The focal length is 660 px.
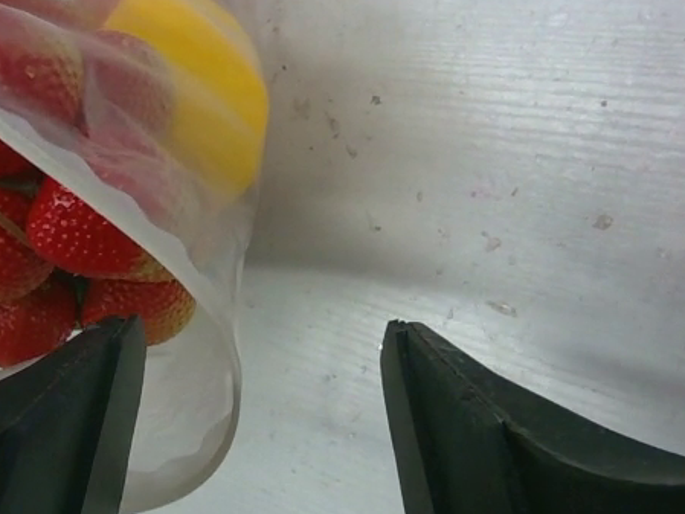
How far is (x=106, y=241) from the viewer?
14.3 cm

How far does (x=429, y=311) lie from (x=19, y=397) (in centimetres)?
18.6

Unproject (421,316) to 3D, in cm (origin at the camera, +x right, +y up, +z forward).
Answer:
(3.0, -2.3, 25.9)

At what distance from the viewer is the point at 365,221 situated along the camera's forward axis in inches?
10.50

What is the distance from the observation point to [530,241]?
0.786 ft

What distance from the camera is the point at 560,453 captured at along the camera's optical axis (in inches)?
2.92

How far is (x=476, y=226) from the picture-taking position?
24.7 cm

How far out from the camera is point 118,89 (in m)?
0.148

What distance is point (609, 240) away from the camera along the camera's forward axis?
228 millimetres

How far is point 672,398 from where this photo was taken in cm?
22.3

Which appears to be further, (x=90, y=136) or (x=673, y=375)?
(x=673, y=375)

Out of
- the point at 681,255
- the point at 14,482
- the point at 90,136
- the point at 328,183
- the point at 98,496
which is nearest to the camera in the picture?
the point at 14,482

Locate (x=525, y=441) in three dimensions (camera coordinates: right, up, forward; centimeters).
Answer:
(2.1, -2.1, 8.0)

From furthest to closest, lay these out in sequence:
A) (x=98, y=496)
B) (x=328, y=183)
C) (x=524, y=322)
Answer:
1. (x=328, y=183)
2. (x=524, y=322)
3. (x=98, y=496)

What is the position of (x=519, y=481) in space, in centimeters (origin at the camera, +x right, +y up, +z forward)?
(1.9, -2.4, 7.3)

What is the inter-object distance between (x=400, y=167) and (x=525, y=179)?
4.7 cm

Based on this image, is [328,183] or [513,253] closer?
[513,253]

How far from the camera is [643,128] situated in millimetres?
222

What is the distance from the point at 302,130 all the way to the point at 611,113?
0.382 ft

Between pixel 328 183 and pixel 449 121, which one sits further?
pixel 328 183

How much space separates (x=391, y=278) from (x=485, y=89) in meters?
0.079

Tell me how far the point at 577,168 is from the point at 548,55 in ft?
0.131

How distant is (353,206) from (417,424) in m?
0.159
